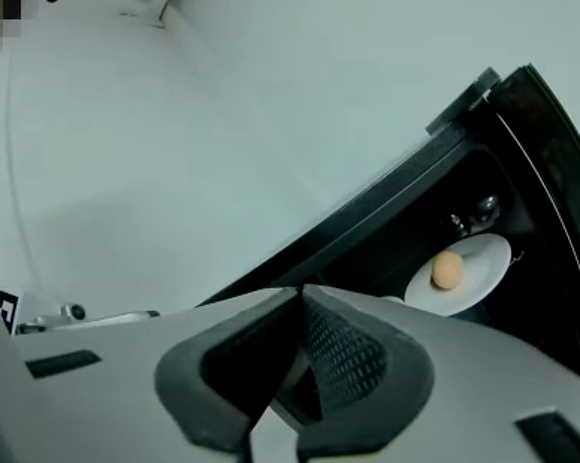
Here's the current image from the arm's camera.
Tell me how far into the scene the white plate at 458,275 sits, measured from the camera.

25.0 cm

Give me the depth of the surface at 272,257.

22.3 cm

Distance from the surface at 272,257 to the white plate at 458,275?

23.3 cm

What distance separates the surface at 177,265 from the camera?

62.6 cm

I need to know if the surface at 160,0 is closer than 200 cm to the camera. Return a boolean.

True

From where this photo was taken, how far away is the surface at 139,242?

57.9 cm

